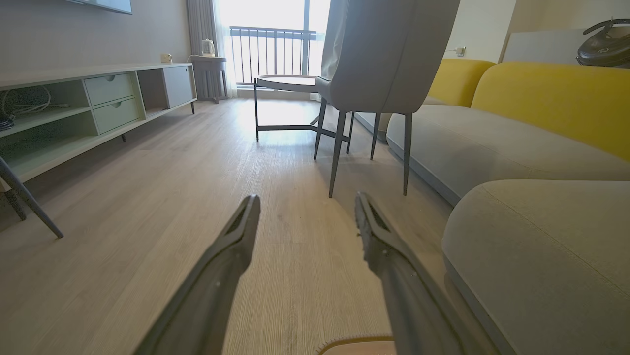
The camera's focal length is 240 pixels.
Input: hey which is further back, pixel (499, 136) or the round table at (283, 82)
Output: The round table at (283, 82).
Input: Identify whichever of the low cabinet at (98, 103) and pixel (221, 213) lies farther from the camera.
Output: The low cabinet at (98, 103).
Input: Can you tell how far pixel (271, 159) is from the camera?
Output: About 1.59m.
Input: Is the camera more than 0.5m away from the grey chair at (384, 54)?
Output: Yes.
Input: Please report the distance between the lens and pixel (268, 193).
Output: About 1.21m.
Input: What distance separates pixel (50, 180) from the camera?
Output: About 1.25m.
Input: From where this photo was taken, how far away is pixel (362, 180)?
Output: About 1.36m.
